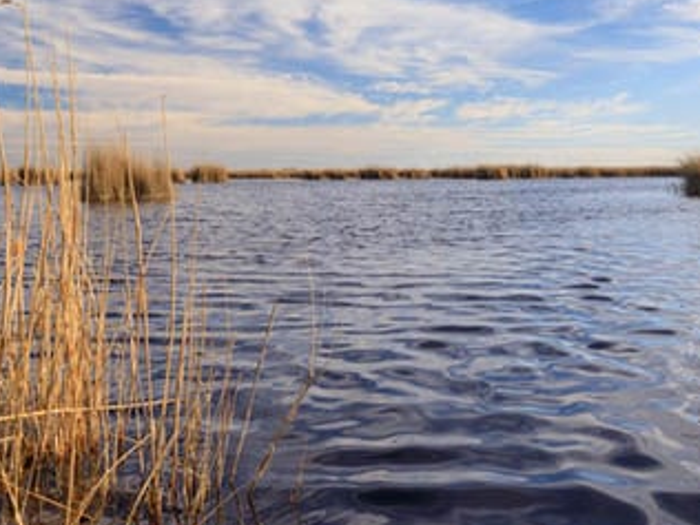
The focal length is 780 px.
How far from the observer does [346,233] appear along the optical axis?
40.9ft

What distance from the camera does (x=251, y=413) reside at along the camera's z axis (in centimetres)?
411

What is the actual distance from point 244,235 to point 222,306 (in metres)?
5.26

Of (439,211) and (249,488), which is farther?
(439,211)

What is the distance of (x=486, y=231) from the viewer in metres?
12.5

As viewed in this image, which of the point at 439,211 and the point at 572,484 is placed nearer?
the point at 572,484

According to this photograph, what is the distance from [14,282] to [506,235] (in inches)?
368

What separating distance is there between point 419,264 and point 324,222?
18.5ft

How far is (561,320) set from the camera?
598cm

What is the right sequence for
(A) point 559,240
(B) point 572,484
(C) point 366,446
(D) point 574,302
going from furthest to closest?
(A) point 559,240 > (D) point 574,302 > (C) point 366,446 > (B) point 572,484

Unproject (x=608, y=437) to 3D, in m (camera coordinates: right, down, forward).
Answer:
(1.18, 0.77, 3.56)

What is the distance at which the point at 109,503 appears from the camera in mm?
3282

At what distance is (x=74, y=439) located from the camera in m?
3.03

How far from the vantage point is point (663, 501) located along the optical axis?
2.92 metres

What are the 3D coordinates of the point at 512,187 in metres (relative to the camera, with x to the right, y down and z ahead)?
(6.71, -3.11, 30.86)

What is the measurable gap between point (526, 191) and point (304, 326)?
21.8 metres

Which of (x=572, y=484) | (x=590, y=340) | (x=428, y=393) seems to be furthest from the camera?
(x=590, y=340)

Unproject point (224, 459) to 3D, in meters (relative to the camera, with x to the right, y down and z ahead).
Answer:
(-0.51, 0.82, 3.53)

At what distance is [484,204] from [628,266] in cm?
1072

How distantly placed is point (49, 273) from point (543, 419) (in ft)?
8.05

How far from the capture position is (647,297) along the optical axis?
6691 mm

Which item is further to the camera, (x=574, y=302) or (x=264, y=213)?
(x=264, y=213)

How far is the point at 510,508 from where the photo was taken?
294cm
